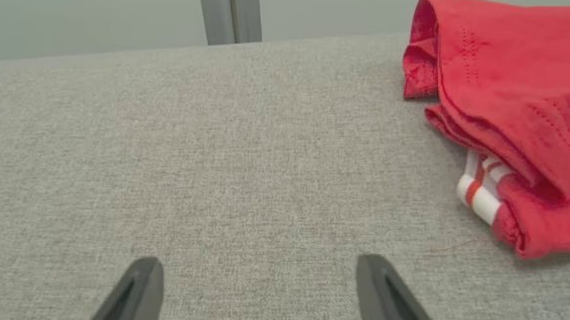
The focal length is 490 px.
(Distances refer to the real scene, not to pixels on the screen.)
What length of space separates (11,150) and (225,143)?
0.11 metres

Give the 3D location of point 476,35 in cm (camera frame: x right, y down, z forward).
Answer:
(9.4, -6.0, 26.1)

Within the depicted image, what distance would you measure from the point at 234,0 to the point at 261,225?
0.53m

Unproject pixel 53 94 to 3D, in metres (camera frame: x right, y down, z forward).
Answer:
(-0.148, -0.043, 0.308)

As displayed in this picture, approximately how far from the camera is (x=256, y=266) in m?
0.18

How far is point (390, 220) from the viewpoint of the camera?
0.638ft

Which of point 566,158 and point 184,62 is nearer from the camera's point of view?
point 566,158

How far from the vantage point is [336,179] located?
0.711 ft

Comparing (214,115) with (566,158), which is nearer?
(566,158)

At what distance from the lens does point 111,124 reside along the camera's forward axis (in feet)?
0.87

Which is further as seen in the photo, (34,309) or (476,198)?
(476,198)

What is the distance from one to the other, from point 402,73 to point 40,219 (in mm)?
217

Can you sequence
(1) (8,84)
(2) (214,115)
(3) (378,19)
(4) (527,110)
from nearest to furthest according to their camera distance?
(4) (527,110) → (2) (214,115) → (1) (8,84) → (3) (378,19)

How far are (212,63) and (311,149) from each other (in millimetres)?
131

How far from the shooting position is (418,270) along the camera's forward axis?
0.569ft

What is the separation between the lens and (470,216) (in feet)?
0.64

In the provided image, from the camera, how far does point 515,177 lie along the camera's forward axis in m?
0.19

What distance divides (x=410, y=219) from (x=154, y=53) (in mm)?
245

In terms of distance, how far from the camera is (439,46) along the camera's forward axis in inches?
10.39

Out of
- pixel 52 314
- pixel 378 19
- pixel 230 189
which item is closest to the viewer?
pixel 52 314

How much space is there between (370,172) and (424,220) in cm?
3.6

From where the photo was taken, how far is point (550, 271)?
0.564ft

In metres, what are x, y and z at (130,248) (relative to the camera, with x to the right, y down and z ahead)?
(-0.060, 0.035, 0.184)
